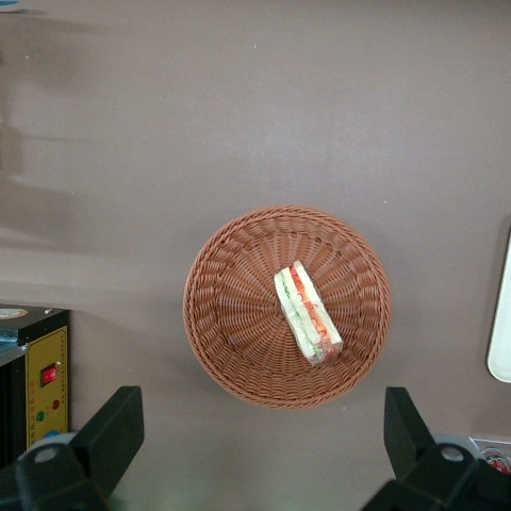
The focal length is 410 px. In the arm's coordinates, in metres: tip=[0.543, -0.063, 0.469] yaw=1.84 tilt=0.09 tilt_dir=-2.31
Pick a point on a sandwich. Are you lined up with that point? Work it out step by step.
Sandwich: at (307, 314)
Spot straight below the gripper: (301, 270)
Error right in the picture ≈ 0.008 m
Error up in the picture ≈ -0.051 m
Picture right, in the arm's axes = (cos(yaw), sin(yaw)) = (cos(1.84), sin(1.84)) = (-0.266, 0.964)
Picture up, in the arm's axes = (-sin(yaw), cos(yaw)) = (-0.964, -0.266)
Move = error right × picture right + error up × picture up = 0.008 × (-0.266, 0.964) + (-0.051) × (-0.964, -0.266) = (0.047, 0.021) m
Goal = tip + move = (0.543, -0.063) + (0.047, 0.021) = (0.590, -0.042) m
Length of the move = √(0.047² + 0.021²) = 0.051 m
Lined up (within 0.02 m)? 0.051 ≥ 0.02, so no
